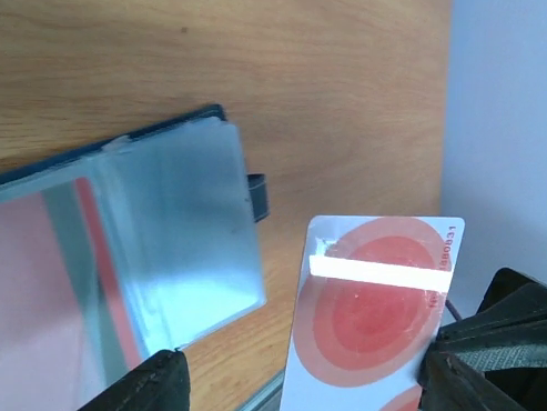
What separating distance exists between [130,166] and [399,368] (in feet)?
0.40

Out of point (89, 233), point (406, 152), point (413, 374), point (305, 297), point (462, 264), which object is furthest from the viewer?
point (462, 264)

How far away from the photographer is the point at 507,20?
1.871 ft

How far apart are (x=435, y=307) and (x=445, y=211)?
579 millimetres

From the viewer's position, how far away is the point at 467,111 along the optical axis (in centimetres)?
61.4

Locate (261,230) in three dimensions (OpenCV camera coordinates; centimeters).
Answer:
(-0.7, 1.5, 26.2)

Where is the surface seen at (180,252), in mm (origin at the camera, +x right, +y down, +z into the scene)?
(-40, 20, 189)

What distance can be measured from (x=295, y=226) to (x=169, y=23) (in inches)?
5.92

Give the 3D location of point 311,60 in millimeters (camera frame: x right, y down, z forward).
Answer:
(25, -96, 291)

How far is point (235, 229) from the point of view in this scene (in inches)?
8.00

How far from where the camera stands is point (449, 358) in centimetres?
8.4

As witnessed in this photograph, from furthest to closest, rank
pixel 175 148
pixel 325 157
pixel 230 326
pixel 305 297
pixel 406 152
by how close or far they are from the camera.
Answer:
pixel 406 152 → pixel 325 157 → pixel 230 326 → pixel 175 148 → pixel 305 297

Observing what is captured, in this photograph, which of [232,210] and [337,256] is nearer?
[337,256]

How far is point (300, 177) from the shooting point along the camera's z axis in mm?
293

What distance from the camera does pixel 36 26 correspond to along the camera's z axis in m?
0.15

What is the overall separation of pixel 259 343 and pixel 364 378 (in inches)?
6.11

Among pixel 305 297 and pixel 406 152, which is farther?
pixel 406 152

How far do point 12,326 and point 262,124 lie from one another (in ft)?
0.53

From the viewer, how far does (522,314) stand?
15.4 centimetres

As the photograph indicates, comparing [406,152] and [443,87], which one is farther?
[443,87]

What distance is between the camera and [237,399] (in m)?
0.26

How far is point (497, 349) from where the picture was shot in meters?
0.13

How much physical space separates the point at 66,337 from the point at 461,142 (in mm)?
605
